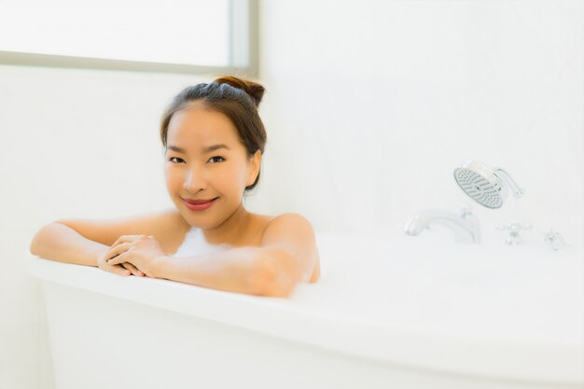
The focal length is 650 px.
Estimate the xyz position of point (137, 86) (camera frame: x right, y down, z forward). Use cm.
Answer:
(-45, -31, 187)

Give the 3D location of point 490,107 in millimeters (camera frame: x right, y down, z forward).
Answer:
(500, -219, 1632)

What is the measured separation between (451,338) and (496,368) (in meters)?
0.06

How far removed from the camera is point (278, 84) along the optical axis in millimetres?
2209

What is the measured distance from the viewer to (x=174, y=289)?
3.38 ft

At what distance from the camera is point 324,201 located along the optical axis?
2.06 m

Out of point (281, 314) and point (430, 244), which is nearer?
point (281, 314)

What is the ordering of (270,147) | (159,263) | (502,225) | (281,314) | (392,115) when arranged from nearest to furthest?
(281,314) < (159,263) < (502,225) < (392,115) < (270,147)

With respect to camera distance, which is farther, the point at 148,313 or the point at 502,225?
the point at 502,225

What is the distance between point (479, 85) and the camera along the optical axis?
1.65 m

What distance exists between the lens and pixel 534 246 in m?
1.54

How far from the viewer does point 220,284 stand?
1.00 metres

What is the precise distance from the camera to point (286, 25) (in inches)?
85.5

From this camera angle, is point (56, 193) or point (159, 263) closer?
point (159, 263)

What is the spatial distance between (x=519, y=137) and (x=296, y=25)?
88 cm

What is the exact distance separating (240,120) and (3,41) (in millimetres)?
819

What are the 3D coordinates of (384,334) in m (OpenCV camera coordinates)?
(0.11, 0.17, 0.79)

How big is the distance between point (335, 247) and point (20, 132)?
2.85 feet

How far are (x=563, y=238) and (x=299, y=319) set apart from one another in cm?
87

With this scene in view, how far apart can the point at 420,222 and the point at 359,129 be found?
0.52m

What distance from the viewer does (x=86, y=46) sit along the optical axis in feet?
6.08

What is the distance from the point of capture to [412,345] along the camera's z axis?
773 mm

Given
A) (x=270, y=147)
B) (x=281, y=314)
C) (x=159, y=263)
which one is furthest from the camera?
(x=270, y=147)
